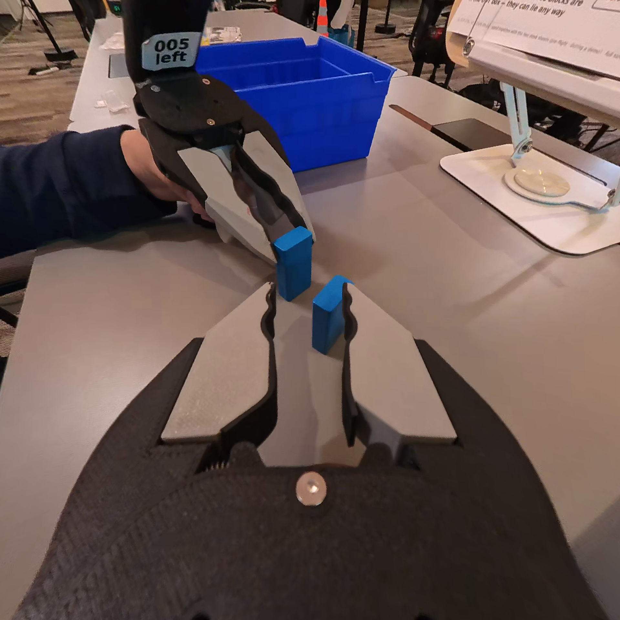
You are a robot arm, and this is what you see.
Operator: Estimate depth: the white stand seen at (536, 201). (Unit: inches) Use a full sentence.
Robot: The camera sees the white stand seen at (536, 201) at a depth of 12.8 in.
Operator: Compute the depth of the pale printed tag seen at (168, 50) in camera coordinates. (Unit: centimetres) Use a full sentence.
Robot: In camera coordinates, the pale printed tag seen at (168, 50) has a depth of 17.7 cm.
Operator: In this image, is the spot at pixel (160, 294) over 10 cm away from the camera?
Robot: Yes.
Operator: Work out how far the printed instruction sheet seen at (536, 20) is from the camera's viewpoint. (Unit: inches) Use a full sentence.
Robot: Looking through the camera, the printed instruction sheet seen at (536, 20) is about 9.1 in away.
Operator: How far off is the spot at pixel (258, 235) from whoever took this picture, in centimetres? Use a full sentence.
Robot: Looking through the camera, the spot at pixel (258, 235) is about 18.8 cm away.
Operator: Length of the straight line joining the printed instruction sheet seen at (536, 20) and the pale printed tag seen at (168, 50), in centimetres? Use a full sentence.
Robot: As the crow flies, the printed instruction sheet seen at (536, 20) to the pale printed tag seen at (168, 50) is 31.4 cm.
